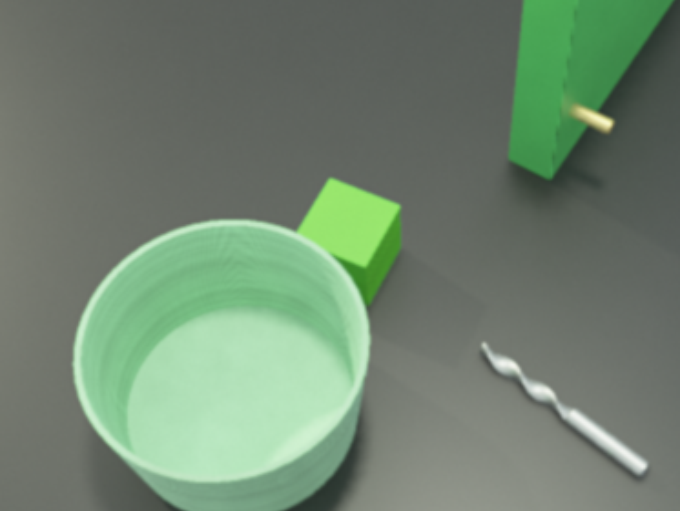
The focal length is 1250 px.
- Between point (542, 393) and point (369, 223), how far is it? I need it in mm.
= 111
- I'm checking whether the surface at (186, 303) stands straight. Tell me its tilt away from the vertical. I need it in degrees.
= 7
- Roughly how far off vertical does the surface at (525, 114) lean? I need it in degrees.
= 0
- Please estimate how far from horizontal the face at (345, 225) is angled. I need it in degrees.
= 0
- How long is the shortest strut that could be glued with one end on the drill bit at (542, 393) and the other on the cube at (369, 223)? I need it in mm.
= 59
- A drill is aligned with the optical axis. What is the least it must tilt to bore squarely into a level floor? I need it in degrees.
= 32
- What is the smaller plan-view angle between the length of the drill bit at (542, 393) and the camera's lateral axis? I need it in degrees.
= 43
